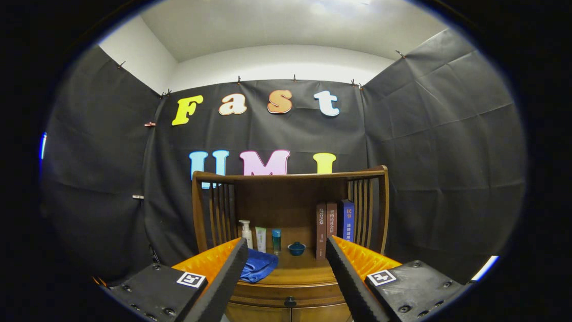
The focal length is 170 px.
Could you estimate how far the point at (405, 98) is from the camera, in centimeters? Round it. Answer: 82 cm
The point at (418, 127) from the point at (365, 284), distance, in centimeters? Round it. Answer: 104 cm
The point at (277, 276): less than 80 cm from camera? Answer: Yes
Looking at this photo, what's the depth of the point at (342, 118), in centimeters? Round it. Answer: 117 cm
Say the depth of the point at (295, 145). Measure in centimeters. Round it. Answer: 109 cm
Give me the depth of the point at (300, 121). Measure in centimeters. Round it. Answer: 115 cm
